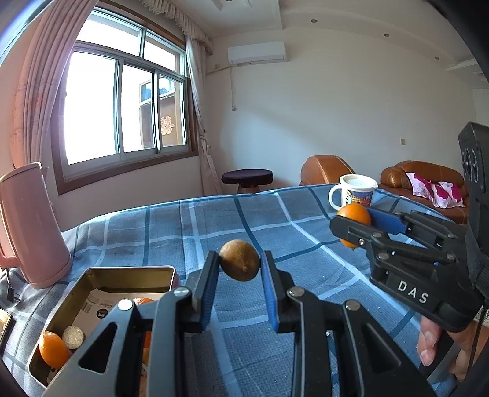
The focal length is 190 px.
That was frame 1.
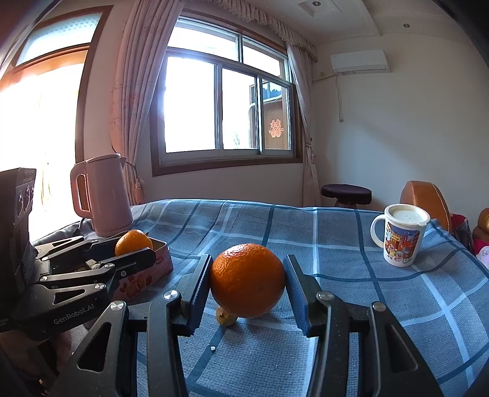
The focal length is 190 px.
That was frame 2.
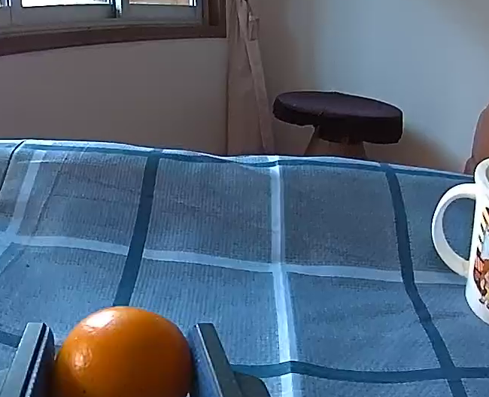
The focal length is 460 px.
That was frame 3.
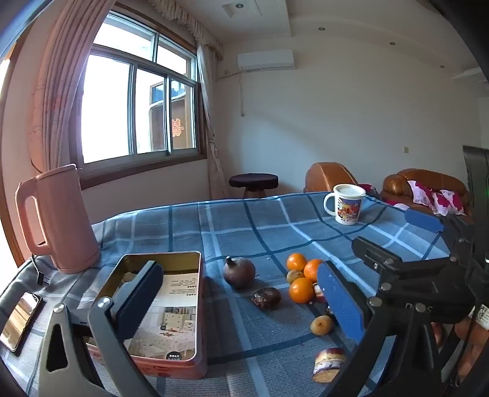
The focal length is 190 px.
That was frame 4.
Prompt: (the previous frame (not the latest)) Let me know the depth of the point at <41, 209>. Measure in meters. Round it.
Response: ~0.3 m

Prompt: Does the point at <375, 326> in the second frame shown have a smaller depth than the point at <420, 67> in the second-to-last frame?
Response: yes

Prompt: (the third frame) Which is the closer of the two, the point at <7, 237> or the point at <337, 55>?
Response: the point at <7, 237>

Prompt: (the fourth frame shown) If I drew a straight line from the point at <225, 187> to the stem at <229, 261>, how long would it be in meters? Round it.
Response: ~2.4 m

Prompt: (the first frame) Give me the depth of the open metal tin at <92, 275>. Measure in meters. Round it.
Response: ~0.2 m

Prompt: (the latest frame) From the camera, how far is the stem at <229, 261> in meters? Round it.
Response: ~0.3 m

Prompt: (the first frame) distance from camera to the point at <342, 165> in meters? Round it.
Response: ~1.3 m

